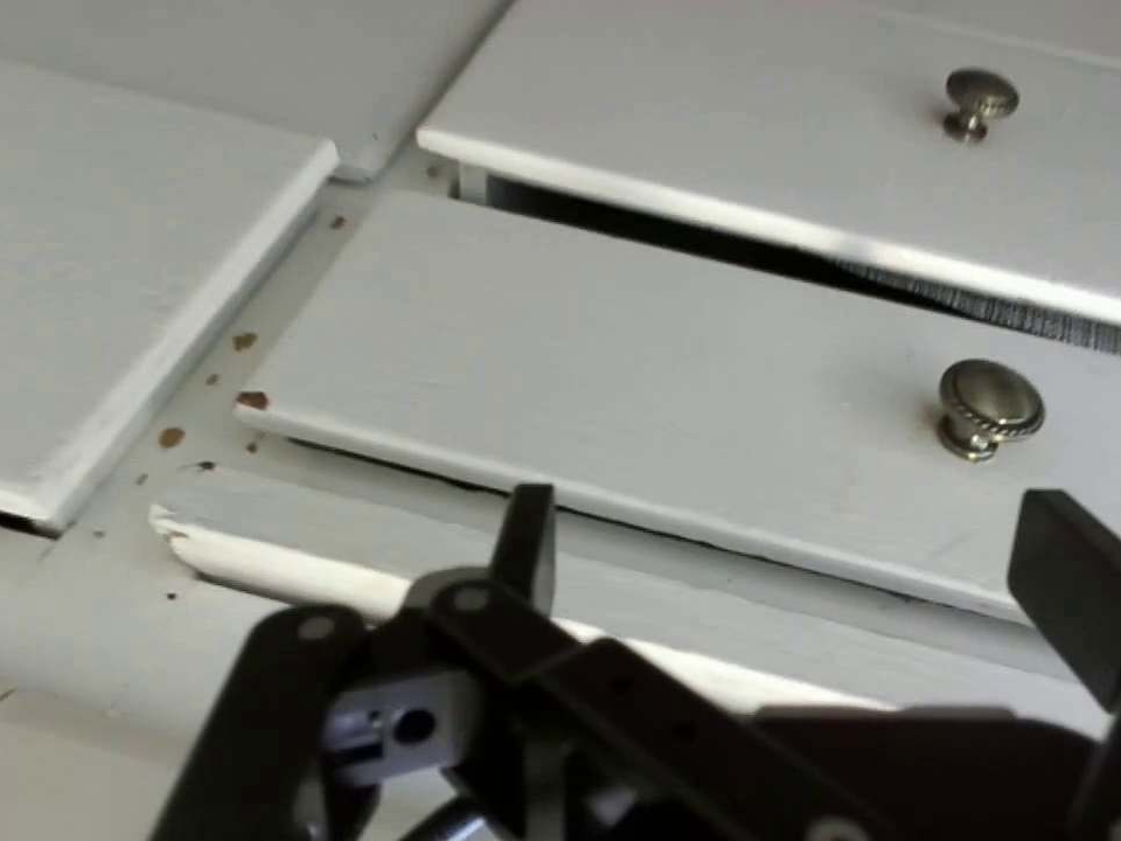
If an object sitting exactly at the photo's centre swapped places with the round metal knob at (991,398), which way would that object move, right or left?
right
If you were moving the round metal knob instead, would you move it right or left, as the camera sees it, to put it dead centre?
left
